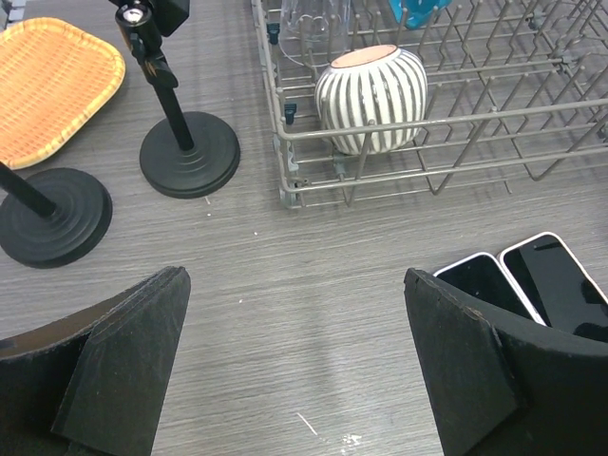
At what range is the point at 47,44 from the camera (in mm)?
475

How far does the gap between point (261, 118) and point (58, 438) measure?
0.421 metres

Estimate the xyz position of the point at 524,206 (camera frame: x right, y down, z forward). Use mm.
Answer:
(244, -26, 411)

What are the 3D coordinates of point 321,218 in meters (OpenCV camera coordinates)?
(0.018, -0.013, 0.401)

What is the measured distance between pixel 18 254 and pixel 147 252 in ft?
0.401

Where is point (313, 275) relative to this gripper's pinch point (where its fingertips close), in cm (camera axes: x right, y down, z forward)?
(1.2, 2.8, 22.5)

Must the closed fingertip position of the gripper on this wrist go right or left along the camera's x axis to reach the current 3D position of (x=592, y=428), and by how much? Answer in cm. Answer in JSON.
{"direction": "right", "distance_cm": 4.9}

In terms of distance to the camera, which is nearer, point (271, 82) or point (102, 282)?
point (271, 82)

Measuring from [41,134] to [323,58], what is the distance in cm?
33.4

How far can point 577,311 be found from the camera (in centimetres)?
35.4

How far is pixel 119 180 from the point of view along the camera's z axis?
41.4 cm

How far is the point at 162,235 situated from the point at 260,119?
18.1 centimetres

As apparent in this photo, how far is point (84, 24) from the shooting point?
0.515 metres

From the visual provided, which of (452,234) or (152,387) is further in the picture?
(452,234)

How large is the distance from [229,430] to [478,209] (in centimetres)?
33.4

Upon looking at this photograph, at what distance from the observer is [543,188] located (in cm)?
42.1

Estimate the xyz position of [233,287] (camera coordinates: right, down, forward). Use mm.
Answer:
(-71, 57, 368)

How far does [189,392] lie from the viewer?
0.330 m

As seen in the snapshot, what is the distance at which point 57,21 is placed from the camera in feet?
1.553

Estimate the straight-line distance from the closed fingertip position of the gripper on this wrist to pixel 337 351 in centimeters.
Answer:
22.1

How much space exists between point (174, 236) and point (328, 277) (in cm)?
16.6

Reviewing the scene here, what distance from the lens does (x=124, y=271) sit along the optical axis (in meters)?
0.373

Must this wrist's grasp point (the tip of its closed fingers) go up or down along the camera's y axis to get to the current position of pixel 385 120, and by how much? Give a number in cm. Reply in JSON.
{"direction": "up", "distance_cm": 10.9}

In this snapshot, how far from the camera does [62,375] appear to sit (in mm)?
70

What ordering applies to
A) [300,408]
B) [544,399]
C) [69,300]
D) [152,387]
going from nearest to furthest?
[544,399] → [152,387] → [300,408] → [69,300]

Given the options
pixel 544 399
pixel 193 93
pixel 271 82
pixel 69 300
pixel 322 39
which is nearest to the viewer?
pixel 544 399

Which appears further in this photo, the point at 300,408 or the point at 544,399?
the point at 300,408
